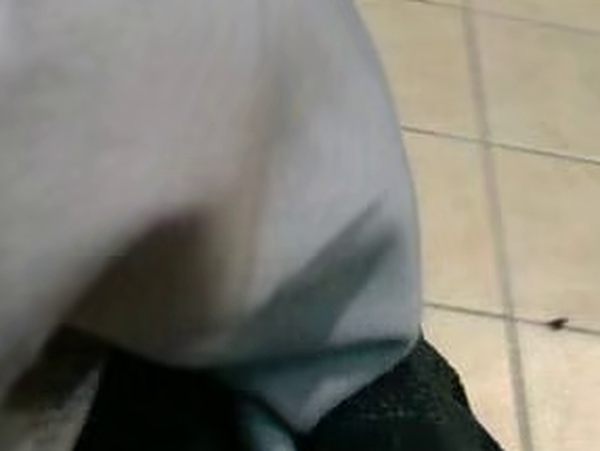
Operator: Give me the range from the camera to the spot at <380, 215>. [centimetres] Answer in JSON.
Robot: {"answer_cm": 6.6}
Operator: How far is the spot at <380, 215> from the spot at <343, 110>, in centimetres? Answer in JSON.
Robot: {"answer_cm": 0.9}
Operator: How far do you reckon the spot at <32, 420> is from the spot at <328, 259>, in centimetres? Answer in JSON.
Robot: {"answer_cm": 2.4}
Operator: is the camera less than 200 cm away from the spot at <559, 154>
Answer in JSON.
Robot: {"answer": true}
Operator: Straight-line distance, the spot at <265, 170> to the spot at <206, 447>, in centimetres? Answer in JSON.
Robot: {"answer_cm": 2.1}
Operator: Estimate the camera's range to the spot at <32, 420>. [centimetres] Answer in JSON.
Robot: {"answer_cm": 5.8}
